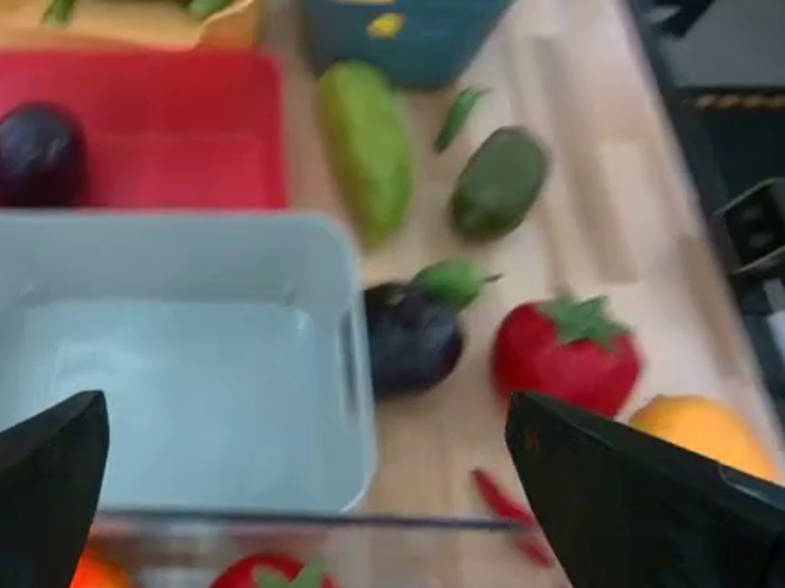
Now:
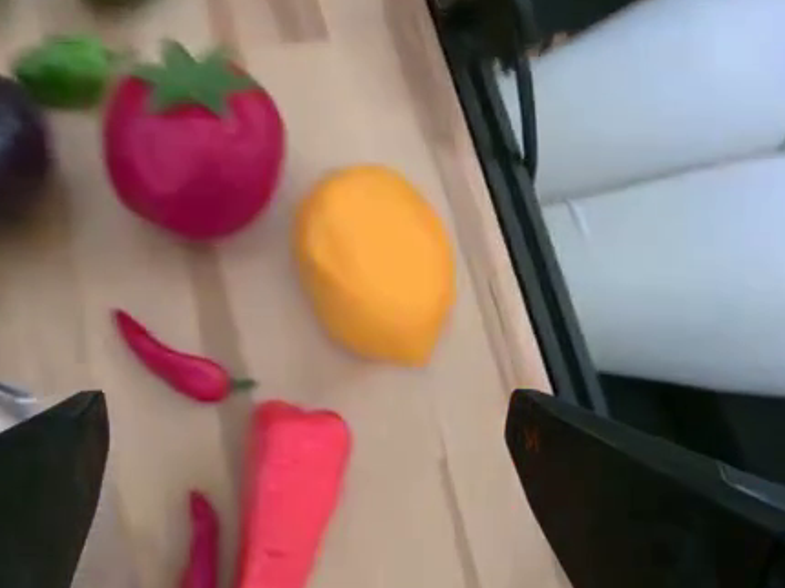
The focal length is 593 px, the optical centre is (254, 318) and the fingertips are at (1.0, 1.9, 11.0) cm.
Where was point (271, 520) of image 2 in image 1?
out of view
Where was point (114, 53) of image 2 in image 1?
[483, 276]
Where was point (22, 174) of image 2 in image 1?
[448, 363]
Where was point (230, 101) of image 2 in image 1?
[613, 340]
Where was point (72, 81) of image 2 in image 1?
[458, 296]
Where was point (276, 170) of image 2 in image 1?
[631, 390]
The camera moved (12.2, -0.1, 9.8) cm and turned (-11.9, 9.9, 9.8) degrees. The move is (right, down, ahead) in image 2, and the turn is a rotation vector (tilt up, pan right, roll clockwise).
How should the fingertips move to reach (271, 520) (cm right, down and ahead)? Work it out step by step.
Match in image 1: out of view, so can't triangulate
Estimated depth ≈ 19.8 cm
Right of the camera = (x - centre x) × depth / focal length = (271 - 254) × 19.8 / 593 = 0.6 cm
Down from the camera = (y - centre y) × depth / focal length = (520 - 318) × 19.8 / 593 = 6.7 cm
Offset = (right, down, depth) - fingertips = (0.6, 6.7, 19.8) - (1.0, 1.9, 11.0) = (-0.4, 4.8, 8.8) cm
Between the fingers? no
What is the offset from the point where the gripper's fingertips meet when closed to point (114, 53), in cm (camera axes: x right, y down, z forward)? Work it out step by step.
Match in image 1: (483, 276)
Lens distortion: small
With the camera's turn undone = (483, 276) rotated by (11.9, -9.9, -9.8) degrees = (358, 124)
Shift in x = 358 - 114 = 244 px
Pixels from centre = 358 - 254 = 104 px
Depth = (focal length × move right - pixels from centre × move ahead) / shift = (593 × 12.2 - 104 × 9.8) / 244 = (7234.6 - 1019.2) / 244 = 6215.4 / 244 = 25.5 cm
Right of the camera = (x - centre x) × depth / focal length = (114 - 254) × 25.5 / 593 = -6.0 cm
Down from the camera = (y - centre y) × depth / focal length = (53 - 318) × 25.5 / 593 = -11.4 cm
Offset = (right, down, depth) - fingertips = (-6.0, -11.4, 25.5) - (1.0, 1.9, 11.0) = (-7.0, -13.3, 14.5) cm
Between the fingers? no
